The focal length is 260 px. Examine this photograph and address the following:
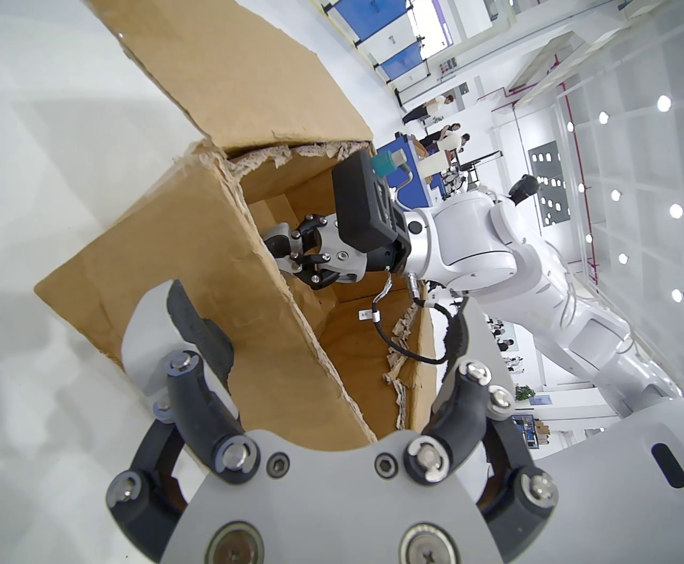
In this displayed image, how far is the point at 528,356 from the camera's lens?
6.51 m

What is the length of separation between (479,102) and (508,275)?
8320 mm

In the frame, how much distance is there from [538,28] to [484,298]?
282.63 inches

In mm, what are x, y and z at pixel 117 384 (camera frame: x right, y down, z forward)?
(-156, 69, 176)

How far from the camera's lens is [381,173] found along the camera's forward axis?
18.2 cm

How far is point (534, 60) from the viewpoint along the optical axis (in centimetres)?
530.6

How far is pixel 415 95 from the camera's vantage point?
610.2 centimetres

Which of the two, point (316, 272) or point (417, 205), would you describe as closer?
point (316, 272)

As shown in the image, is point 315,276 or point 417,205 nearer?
point 315,276

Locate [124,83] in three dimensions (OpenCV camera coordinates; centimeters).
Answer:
(-20.2, -20.0, 22.7)

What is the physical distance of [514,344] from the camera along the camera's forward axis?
6.71 metres

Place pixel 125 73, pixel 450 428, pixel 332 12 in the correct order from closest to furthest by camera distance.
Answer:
pixel 450 428 → pixel 125 73 → pixel 332 12

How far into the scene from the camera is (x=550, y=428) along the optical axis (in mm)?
5789

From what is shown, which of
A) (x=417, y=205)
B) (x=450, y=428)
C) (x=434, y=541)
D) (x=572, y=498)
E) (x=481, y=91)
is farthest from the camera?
(x=481, y=91)

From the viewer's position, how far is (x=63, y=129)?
178 millimetres

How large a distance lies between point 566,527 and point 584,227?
8.40 meters

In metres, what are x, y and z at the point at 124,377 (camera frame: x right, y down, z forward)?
(-0.154, 0.065, 0.181)

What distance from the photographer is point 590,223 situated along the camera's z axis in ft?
19.46

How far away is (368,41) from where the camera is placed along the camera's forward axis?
4195mm

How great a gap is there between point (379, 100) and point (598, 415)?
8286mm

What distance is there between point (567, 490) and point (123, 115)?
0.76 m

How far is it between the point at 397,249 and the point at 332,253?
0.07m
